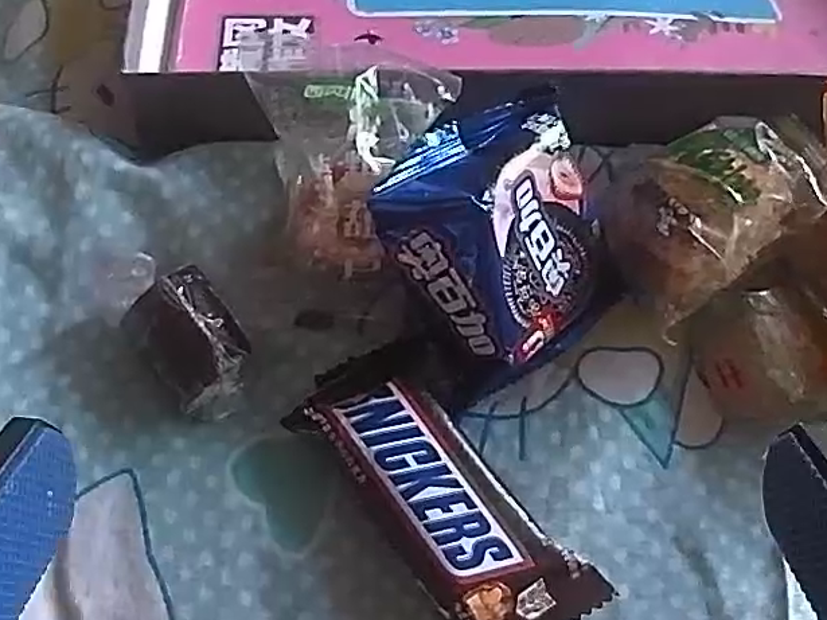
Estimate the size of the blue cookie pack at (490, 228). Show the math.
Actual size ≈ 6.4 cm
Endpoints: (450, 120), (540, 360)
Size in the image = √((540 − 450)² + (360 − 120)²) = 256 px
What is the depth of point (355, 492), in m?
0.182
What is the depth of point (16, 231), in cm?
20.4
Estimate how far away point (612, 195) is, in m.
0.237
